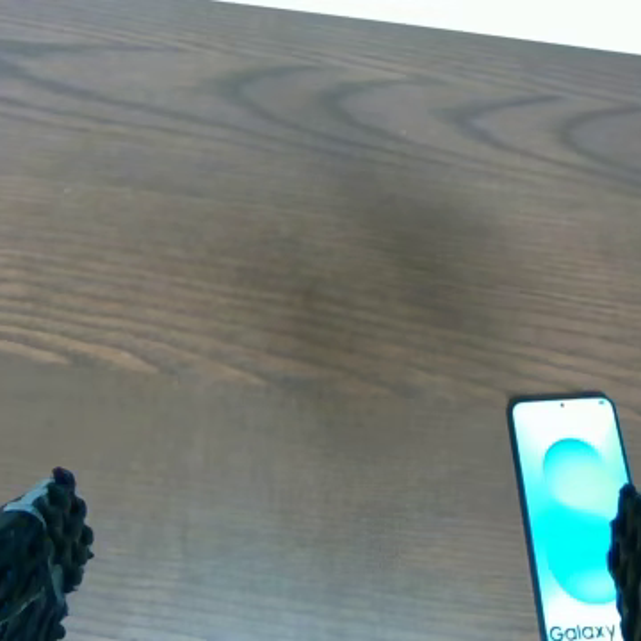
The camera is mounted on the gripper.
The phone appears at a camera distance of 38cm.
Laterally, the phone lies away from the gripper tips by 15cm right.
